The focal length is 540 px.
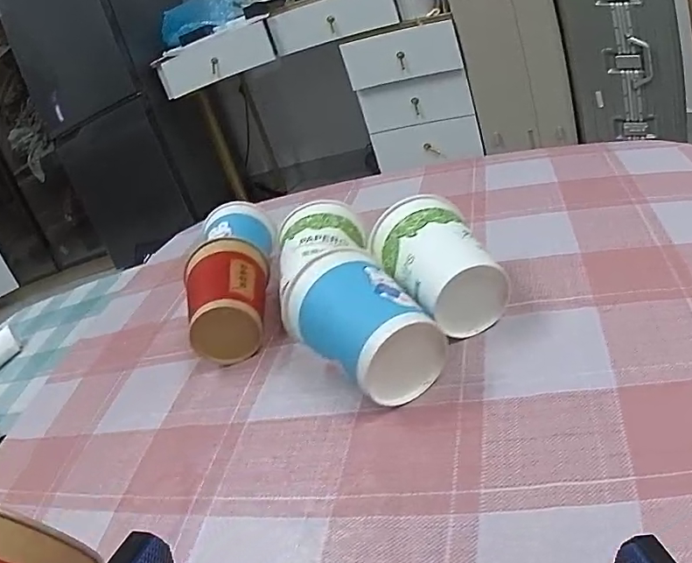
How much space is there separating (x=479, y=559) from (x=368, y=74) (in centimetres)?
185.4

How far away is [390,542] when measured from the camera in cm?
23.0

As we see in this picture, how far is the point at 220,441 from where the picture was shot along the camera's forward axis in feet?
1.109

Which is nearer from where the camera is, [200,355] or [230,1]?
[200,355]

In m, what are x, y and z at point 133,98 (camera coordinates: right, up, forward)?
(-0.962, 0.867, 2.222)

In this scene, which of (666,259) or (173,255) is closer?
(666,259)

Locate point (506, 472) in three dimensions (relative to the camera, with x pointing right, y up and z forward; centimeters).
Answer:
(7.9, -9.3, 24.4)

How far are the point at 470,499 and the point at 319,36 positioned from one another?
1906 millimetres

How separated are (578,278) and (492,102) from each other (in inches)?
60.47

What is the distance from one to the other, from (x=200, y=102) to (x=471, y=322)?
96.04 inches

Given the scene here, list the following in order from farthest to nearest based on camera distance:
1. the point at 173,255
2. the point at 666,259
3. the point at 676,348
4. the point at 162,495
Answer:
the point at 173,255 → the point at 666,259 → the point at 162,495 → the point at 676,348

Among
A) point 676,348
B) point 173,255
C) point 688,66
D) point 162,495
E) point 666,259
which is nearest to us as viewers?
point 676,348

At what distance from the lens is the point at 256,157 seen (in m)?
2.731

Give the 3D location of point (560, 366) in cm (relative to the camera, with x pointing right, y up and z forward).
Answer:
(12.7, -4.7, 29.7)

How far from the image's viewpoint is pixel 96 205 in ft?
8.592

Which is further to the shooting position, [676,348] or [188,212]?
[188,212]

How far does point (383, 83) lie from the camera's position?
184.3 centimetres

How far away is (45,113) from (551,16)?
2.397 m

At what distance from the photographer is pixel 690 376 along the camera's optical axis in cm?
25.4

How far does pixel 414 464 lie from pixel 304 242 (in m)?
0.205

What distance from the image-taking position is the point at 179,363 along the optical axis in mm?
451

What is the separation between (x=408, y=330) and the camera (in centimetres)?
29.1

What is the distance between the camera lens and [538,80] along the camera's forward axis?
164.1 cm
